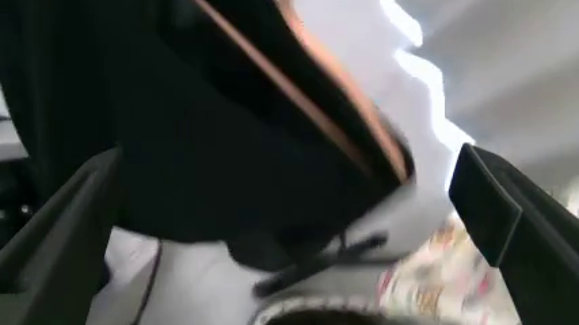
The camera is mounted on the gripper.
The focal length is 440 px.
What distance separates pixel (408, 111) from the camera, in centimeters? Looks like 142.5 centimeters.
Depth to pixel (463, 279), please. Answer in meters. 0.564 meters, roughly.
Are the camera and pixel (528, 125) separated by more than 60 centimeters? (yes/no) Yes.
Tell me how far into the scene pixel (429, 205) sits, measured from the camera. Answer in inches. Somewhere near 54.4 inches.
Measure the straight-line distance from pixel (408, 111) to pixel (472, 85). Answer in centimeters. About 19.5 centimeters apart.
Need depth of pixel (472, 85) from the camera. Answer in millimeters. Looks like 1331 millimeters.
